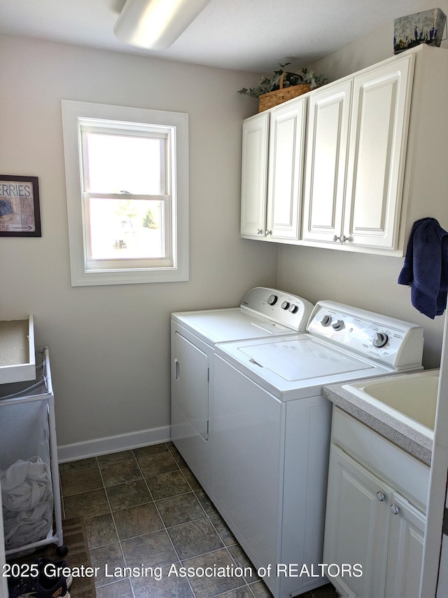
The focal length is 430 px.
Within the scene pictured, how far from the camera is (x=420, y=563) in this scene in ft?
4.34

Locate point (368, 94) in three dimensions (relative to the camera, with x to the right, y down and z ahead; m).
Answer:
(0.62, -0.87, 1.83)

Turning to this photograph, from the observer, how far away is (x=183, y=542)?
7.04 ft

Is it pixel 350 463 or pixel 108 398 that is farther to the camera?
pixel 108 398

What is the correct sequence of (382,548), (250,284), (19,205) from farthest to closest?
(250,284) → (19,205) → (382,548)

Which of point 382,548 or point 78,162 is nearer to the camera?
point 382,548

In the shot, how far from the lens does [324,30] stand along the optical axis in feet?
7.24

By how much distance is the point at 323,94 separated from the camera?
209cm

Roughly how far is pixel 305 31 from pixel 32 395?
2.35 meters

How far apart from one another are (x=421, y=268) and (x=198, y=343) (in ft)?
4.21

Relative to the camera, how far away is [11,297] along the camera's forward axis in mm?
2535

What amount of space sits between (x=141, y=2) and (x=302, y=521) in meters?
2.26

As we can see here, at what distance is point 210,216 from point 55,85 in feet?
3.93

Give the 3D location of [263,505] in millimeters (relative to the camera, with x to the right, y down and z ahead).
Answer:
(168, 878, 1830)

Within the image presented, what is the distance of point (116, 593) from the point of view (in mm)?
1857

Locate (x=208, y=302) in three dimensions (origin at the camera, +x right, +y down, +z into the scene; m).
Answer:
(-0.11, 0.02, 3.07)

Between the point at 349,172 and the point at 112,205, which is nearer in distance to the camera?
the point at 349,172

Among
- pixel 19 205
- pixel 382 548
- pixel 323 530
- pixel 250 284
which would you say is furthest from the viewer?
pixel 250 284

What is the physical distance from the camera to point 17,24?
2.19 meters

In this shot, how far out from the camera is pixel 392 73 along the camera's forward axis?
5.57ft

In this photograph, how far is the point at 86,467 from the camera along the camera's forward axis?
2768 millimetres

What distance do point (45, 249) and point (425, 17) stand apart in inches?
86.5

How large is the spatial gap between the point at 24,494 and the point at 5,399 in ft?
1.45
